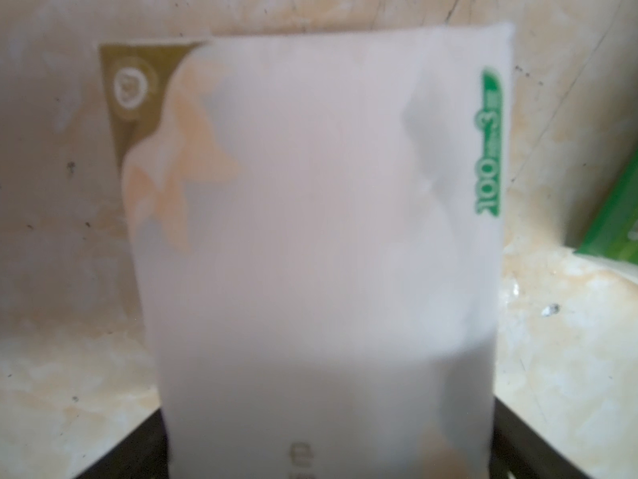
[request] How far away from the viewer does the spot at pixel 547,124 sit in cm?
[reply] Maybe 10.1 centimeters.
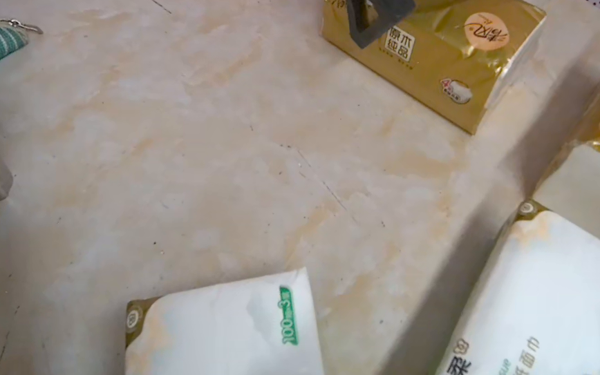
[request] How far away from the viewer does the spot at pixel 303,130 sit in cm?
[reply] Maybe 35.4 centimeters.
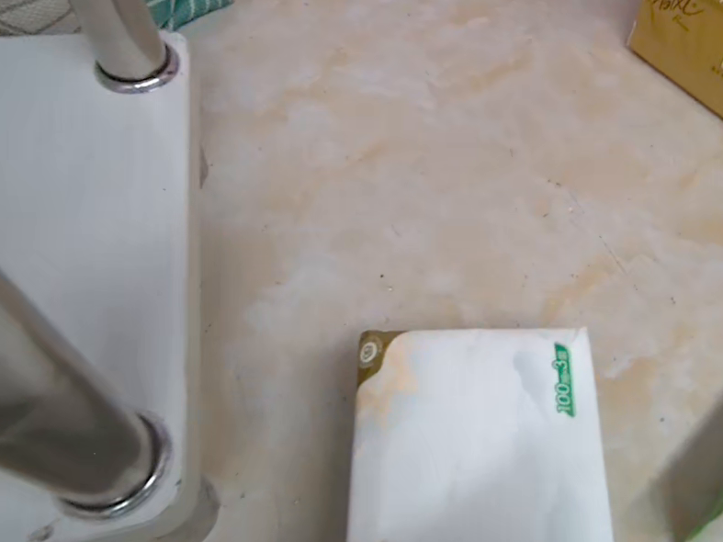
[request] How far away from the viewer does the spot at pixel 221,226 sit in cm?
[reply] Maybe 33.2 centimeters.
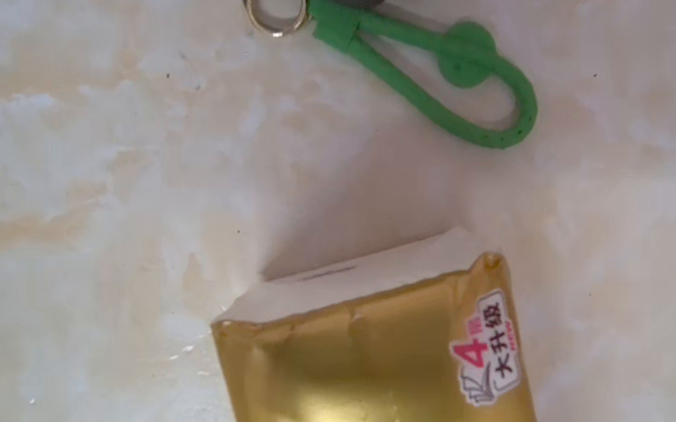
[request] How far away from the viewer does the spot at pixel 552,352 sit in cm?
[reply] Maybe 19.8 centimeters.
